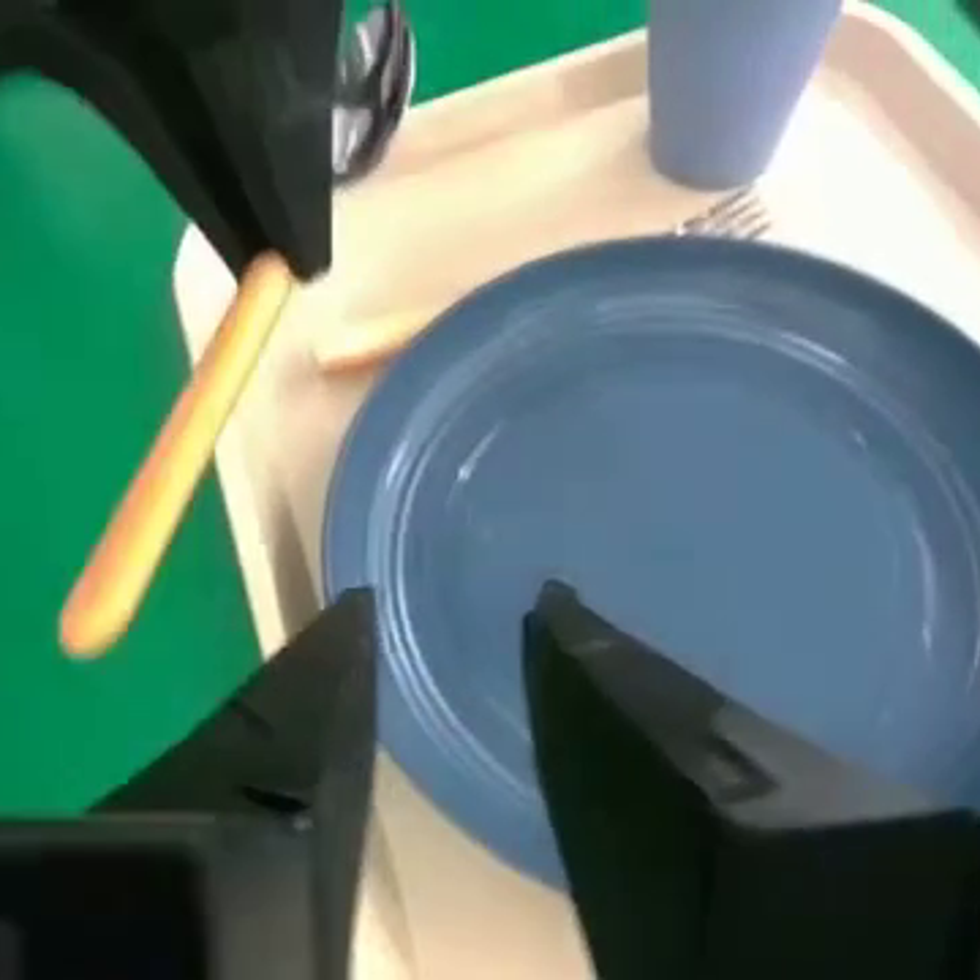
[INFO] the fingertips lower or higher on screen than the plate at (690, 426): lower
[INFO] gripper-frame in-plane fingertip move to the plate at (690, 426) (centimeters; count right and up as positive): (10.6, -4.1)
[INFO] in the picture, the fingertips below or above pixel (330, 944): above
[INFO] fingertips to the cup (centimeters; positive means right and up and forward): (12.0, 9.3, 26.5)
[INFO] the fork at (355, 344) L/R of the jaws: left
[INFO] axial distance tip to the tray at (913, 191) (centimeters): 30.6
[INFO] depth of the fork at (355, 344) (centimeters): 37.9
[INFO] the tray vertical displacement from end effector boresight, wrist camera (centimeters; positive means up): 4.2
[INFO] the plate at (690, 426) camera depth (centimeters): 33.7
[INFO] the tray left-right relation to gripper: right
